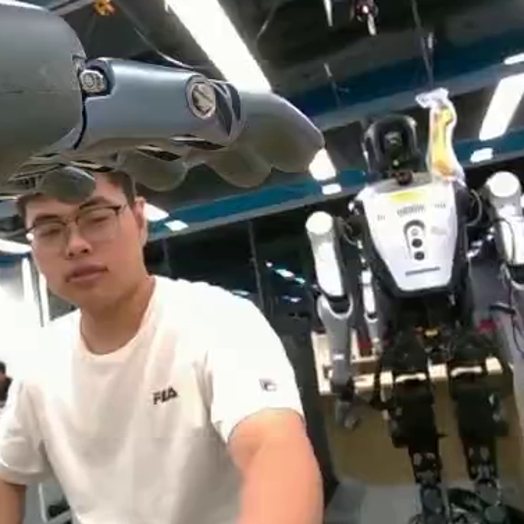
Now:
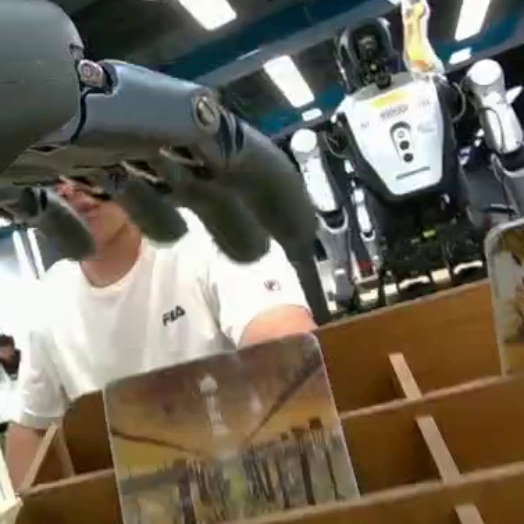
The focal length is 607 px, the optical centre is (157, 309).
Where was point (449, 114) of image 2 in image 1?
[464, 219]
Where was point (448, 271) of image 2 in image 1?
[445, 372]
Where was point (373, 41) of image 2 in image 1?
[398, 137]
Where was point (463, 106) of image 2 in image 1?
[479, 213]
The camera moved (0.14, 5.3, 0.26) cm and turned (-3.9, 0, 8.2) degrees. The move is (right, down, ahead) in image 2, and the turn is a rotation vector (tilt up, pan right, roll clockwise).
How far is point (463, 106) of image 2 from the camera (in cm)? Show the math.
In image 1: (479, 213)
Lens distortion: small
Corrected for the turn = (479, 213) rotated by (3.9, 0, -8.2) degrees = (464, 124)
Shift in y = 124 - 106 = 18 px
Pixels from centre = 124 - 309 = -185 px
Depth = (focal length * move down - pixels from centre * move ahead) / shift = (607 * 5.3 - (-185) * 0.26) / 18 = (3217.1 - (-48.1)) / 18 = 3265.2 / 18 = 181.4 cm
